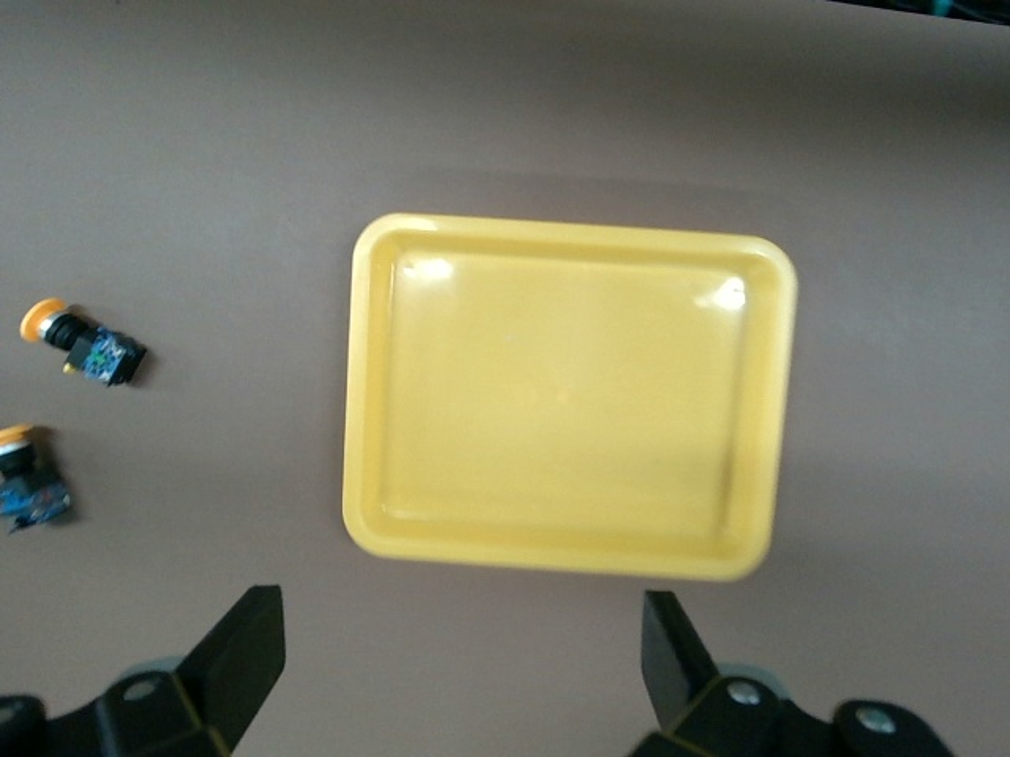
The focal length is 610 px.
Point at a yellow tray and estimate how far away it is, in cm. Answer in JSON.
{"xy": [568, 395], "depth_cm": 49.4}
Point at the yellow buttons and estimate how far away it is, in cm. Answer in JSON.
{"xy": [30, 481], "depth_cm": 48.2}
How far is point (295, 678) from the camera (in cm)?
51.9
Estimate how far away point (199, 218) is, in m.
0.488
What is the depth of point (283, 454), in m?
0.503
